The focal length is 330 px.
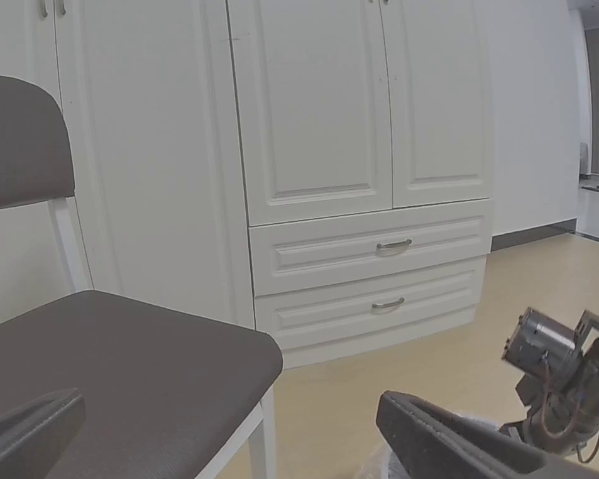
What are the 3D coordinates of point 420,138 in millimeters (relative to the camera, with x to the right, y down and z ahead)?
(337, -272, 873)

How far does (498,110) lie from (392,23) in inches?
46.76

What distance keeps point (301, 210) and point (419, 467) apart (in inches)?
29.36

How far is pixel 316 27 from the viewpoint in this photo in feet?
2.330

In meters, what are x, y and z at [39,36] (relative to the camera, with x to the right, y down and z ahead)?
(-0.556, -0.468, 0.501)

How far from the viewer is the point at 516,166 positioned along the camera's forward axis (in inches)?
68.92

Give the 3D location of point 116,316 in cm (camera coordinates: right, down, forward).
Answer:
(-22.8, 10.0, 36.3)

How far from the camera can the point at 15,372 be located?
0.764 ft

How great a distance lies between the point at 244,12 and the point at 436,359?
3.530 ft

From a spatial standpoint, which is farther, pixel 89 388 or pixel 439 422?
pixel 89 388

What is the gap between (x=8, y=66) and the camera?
19.33 inches

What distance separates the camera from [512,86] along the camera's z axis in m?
1.613

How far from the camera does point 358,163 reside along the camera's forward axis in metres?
0.832

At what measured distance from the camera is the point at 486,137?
95.0 centimetres

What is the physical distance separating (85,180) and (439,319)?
1126 millimetres

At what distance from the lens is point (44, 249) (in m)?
0.622

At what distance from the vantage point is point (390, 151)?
852 millimetres

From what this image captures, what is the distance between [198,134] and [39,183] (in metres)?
0.378

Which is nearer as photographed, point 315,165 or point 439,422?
point 439,422

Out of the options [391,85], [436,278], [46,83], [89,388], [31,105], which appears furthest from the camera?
[436,278]

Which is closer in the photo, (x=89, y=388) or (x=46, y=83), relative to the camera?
(x=89, y=388)

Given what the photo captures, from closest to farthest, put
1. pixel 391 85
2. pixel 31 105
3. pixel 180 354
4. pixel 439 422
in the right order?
1. pixel 439 422
2. pixel 180 354
3. pixel 31 105
4. pixel 391 85

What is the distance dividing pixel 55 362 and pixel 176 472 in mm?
190
